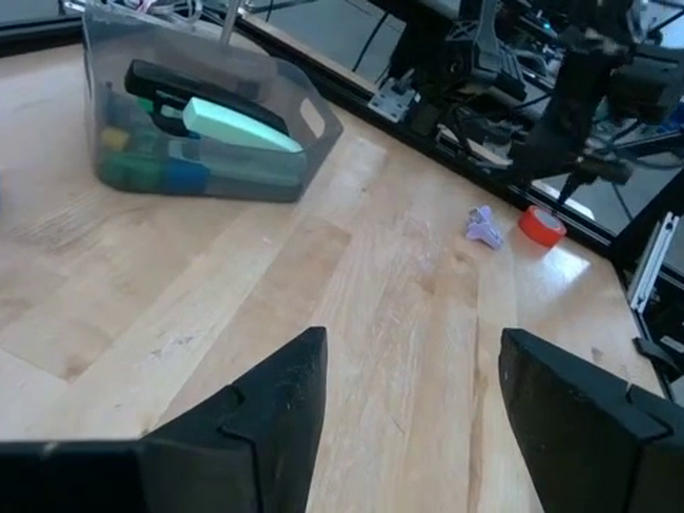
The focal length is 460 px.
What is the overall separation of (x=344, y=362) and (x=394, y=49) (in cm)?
78.3

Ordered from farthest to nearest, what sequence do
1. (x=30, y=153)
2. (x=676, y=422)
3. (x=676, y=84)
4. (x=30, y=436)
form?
1. (x=676, y=84)
2. (x=30, y=153)
3. (x=30, y=436)
4. (x=676, y=422)

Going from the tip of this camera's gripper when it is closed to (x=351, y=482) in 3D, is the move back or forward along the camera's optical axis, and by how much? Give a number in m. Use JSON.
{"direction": "forward", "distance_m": 0.153}

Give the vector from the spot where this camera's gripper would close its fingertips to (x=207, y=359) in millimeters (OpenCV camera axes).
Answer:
(-97, 42, 174)

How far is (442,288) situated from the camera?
0.441 meters

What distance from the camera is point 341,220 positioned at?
45.5cm

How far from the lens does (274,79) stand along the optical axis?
1.589ft

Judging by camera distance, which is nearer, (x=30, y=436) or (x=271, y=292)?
(x=30, y=436)

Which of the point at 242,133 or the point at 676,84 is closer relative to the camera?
the point at 242,133

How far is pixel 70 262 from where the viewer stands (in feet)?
0.966

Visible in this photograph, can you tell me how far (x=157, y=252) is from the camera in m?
0.329

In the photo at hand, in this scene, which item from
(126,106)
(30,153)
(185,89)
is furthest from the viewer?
(185,89)

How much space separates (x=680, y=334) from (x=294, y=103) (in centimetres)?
68.1

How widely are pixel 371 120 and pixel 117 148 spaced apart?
1.329 feet

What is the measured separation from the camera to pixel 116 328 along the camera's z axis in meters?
0.274

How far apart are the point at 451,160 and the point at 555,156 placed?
0.168 metres

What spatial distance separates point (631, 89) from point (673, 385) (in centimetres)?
32.8

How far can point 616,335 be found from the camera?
1.691 ft

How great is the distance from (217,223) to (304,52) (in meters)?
0.487

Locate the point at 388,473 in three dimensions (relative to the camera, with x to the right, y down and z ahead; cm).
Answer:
(2.8, 13.1, 27.4)

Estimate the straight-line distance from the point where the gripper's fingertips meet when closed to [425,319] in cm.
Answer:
29.4

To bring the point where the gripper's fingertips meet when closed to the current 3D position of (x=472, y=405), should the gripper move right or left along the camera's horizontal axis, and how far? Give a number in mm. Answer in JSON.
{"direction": "right", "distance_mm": 83}

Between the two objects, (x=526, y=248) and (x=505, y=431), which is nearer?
(x=505, y=431)

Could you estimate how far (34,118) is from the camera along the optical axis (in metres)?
0.379

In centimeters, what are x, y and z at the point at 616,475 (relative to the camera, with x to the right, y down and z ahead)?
(3.8, 3.0, 6.1)

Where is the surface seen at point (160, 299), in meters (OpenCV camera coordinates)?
(-0.116, 0.028, 0.301)

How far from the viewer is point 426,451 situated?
29.8cm
